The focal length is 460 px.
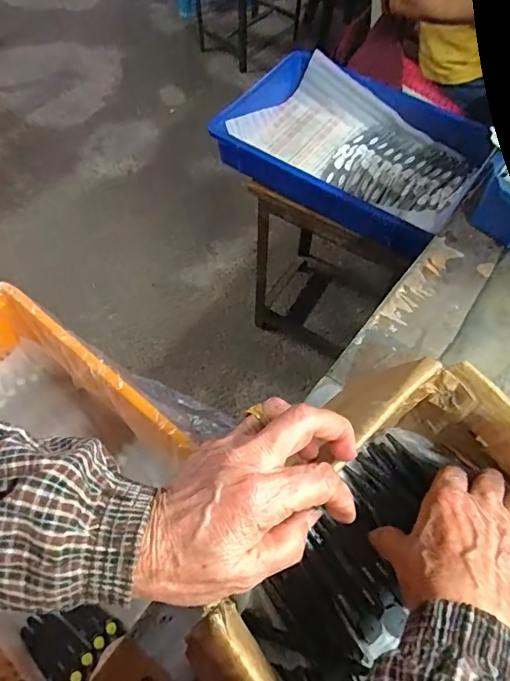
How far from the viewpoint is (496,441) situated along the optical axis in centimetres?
31.5

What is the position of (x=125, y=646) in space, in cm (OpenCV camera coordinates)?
(-9.9, 23.4, 35.1)

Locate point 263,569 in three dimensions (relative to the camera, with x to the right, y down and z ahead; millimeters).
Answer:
(4, 113, 227)

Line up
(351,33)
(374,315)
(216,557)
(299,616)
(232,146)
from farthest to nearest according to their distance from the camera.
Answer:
(351,33) > (232,146) > (374,315) > (299,616) > (216,557)

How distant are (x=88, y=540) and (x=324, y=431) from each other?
130 mm

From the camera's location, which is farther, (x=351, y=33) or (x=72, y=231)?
(x=72, y=231)

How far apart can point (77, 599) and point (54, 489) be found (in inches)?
2.24

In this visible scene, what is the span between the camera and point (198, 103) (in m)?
1.65

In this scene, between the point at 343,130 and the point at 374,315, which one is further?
the point at 343,130

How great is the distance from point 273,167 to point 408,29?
601 millimetres

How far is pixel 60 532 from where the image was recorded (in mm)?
213

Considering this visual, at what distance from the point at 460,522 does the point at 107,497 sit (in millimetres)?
202

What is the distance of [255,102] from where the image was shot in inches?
34.35

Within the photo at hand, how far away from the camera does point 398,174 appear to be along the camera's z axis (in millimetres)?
813

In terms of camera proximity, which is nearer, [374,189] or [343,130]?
[374,189]

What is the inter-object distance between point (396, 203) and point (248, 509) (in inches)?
27.17

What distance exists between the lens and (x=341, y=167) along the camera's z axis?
82.5 cm

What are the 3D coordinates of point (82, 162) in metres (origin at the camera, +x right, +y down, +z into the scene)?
(-0.582, -0.597, 1.545)

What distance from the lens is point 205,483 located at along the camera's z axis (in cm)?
23.4

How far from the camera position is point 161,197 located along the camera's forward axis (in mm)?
1491

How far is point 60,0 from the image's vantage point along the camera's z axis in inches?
82.91

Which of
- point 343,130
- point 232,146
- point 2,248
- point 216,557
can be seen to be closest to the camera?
point 216,557

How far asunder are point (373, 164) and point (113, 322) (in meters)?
0.78
